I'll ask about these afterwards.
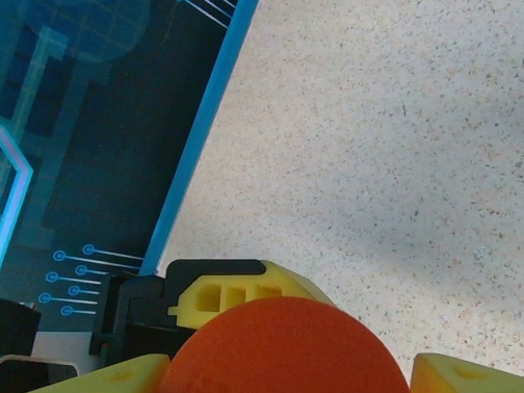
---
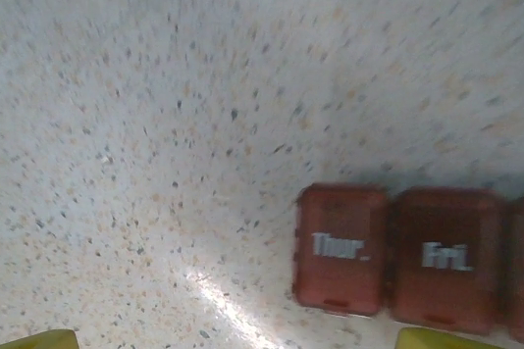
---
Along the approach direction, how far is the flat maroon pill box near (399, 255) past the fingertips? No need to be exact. about 3 cm
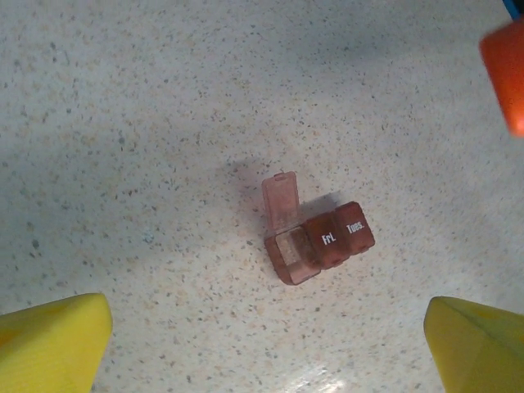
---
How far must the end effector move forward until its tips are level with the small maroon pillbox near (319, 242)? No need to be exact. about 13 cm
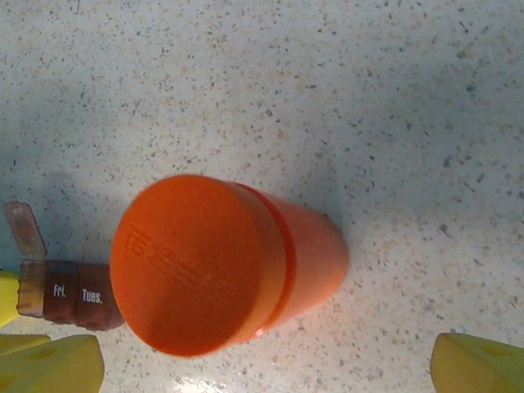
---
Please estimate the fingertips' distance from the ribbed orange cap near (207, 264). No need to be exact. about 3 cm
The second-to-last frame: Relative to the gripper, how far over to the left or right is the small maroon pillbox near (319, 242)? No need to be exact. right: 4 cm
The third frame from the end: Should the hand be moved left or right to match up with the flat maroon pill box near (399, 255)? right
